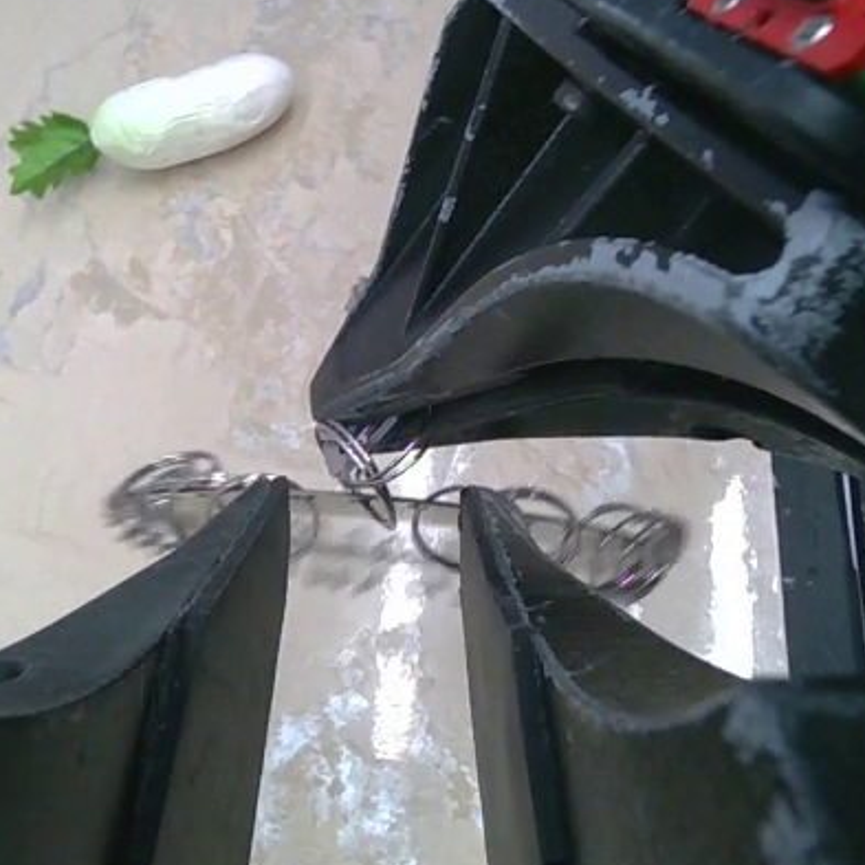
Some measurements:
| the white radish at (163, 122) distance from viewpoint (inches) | 20.5 |
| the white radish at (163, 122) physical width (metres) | 0.050 |
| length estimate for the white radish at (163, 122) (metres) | 0.128 |
